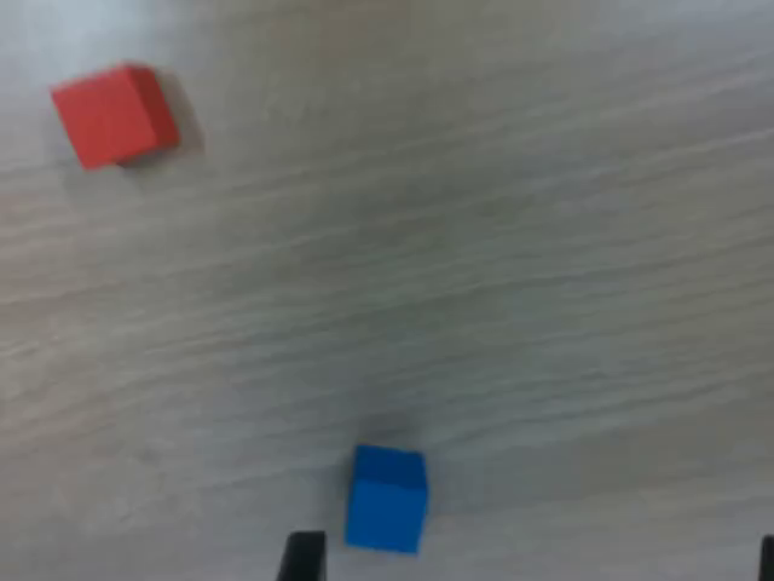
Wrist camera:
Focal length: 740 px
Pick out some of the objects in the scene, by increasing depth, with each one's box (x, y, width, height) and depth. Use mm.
red cube: [52, 64, 127, 104]; 220 mm
blue cube: [346, 445, 82, 108]; 247 mm

